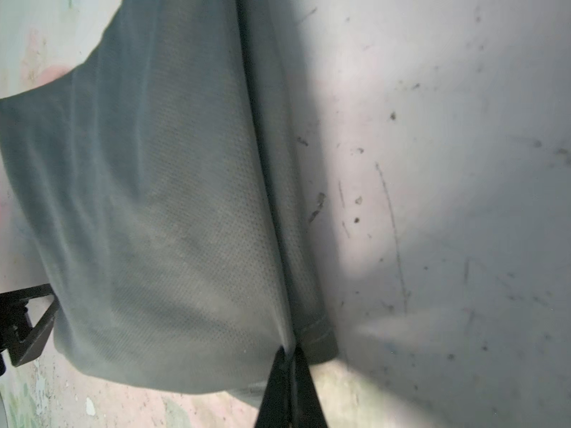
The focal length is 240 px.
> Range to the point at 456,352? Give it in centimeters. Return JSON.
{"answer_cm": 8}
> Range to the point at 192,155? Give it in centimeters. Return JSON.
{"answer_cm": 10}
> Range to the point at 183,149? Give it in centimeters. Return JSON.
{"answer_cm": 10}
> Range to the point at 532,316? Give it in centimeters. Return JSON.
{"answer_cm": 7}
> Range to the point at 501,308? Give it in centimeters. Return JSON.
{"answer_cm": 7}
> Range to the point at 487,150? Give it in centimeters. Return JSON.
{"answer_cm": 7}
